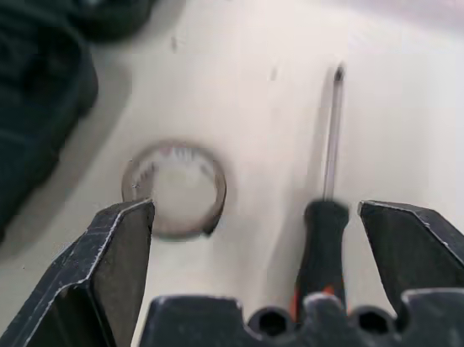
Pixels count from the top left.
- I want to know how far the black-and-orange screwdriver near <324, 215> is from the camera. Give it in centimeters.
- Approx. 15.7 centimeters
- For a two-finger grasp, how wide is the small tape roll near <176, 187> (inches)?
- Approx. 1.9 inches
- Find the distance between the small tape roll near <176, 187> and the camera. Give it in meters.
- Approx. 0.160 meters
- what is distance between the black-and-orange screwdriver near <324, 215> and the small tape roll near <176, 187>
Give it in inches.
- Approx. 2.8 inches
